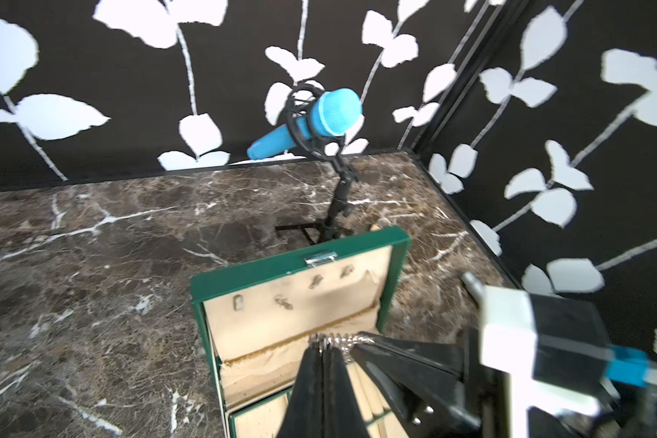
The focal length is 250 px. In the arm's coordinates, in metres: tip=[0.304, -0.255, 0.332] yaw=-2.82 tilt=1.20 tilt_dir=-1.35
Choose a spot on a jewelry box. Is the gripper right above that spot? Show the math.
Jewelry box: at (242, 278)
Going straight down, the gripper lands at: (263, 418)
Gap right in the image ≈ -0.044 m
Gap up in the image ≈ 0.080 m
Image right, in the arm's axes = (cos(yaw), sin(yaw)) = (cos(-2.82), sin(-2.82)) = (-0.949, -0.316)
Image up, in the arm's axes = (-sin(yaw), cos(yaw)) = (0.316, -0.949)
Move = gap right × image right + gap up × image up = -0.044 × (-0.949, -0.316) + 0.080 × (0.316, -0.949) = (0.067, -0.062) m
New position = tip + move = (0.304, -0.255) + (0.067, -0.062) = (0.371, -0.317) m
Length of the move = √(0.067² + (-0.062)²) = 0.091 m
Lined up (within 0.02 m)? 0.091 ≥ 0.02, so no
